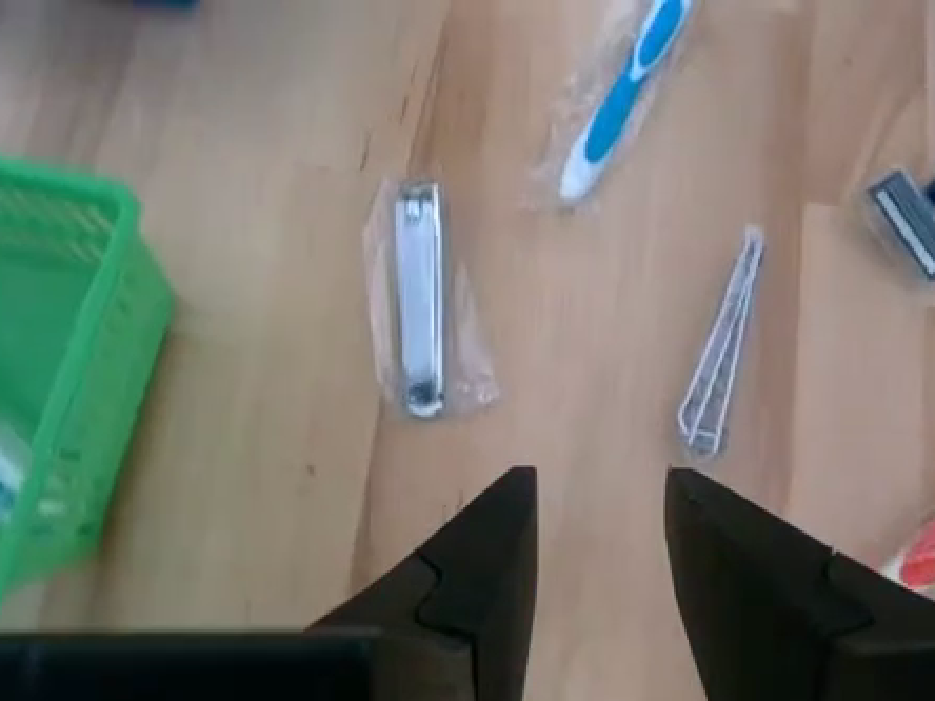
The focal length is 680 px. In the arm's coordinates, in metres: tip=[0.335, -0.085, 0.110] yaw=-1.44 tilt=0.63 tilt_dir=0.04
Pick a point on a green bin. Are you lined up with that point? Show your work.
Green bin: pixel (15, 285)
Where the gripper would land if it went straight down: (553, 543)
Error right in the picture ~ -0.178 m
Error up in the picture ~ 0.082 m
Picture right, in the arm's axes = (cos(yaw), sin(yaw)) = (cos(-1.44), sin(-1.44)) = (0.130, -0.991)
Picture up, in the arm's axes = (-sin(yaw), cos(yaw)) = (0.991, 0.130)
Move = error right * picture right + error up * picture up = -0.178 * (0.130, -0.991) + 0.082 * (0.991, 0.130) = (0.058, 0.187) m
Goal = tip + move = (0.335, -0.085) + (0.058, 0.187) = (0.393, 0.102) m
Distance to move = sqrt(0.058**2 + 0.187**2) = 0.196 m
Lined up (within 0.02 m)? 0.196 >= 0.02, so no
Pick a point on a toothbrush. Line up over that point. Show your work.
Toothbrush: pixel (594, 146)
Where the gripper would land if it went straight down: (553, 543)
Error right in the picture ~ 0.014 m
Error up in the picture ~ 0.135 m
Picture right, in the arm's axes = (cos(yaw), sin(yaw)) = (cos(-1.44), sin(-1.44)) = (0.130, -0.991)
Picture up, in the arm's axes = (-sin(yaw), cos(yaw)) = (0.991, 0.130)
Move = error right * picture right + error up * picture up = 0.014 * (0.130, -0.991) + 0.135 * (0.991, 0.130) = (0.136, 0.004) m
Goal = tip + move = (0.335, -0.085) + (0.136, 0.004) = (0.471, -0.081) m
Distance to move = sqrt(0.136**2 + 0.004**2) = 0.136 m
Already lined up (within 0.02 m)? 0.136 >= 0.02, so no
